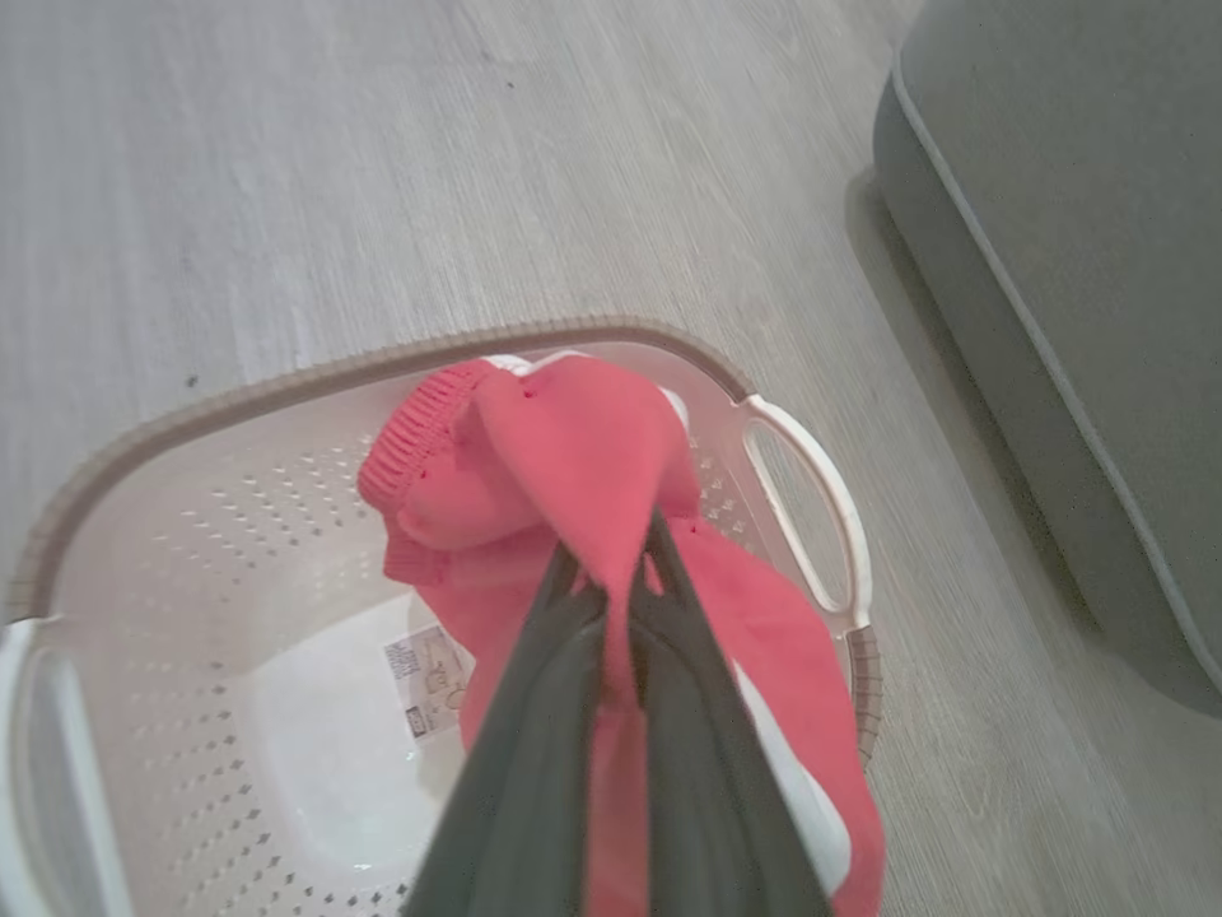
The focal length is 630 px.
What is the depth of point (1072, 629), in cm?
51.1
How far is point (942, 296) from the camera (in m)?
0.517
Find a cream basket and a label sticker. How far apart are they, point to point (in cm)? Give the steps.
Cream basket: pixel (334, 376), depth ≈ 24.0 cm
Label sticker: pixel (424, 669), depth ≈ 35.0 cm
Difference across the image ≈ 15.4 cm
Depth difference = 35.0 − 24.0 = 11.0 cm
Straight-line distance = √(difference across the image² + depth difference²) = √(15.4² + 11.0²) = 18.9 cm
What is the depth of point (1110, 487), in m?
0.410
